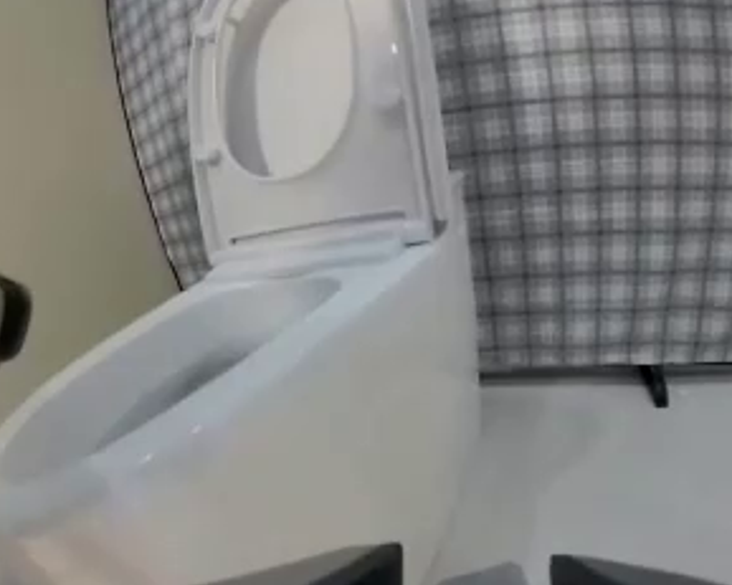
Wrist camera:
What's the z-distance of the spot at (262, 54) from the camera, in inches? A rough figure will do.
Depth: 23in.

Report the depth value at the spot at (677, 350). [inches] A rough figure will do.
Estimated at 25in.

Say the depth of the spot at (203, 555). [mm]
Roughly 195mm from the viewpoint.

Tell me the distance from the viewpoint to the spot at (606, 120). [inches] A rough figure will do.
About 22in from the camera.

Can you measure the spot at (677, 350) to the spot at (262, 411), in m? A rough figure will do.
About 0.82m apart.

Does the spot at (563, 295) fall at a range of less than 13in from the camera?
no

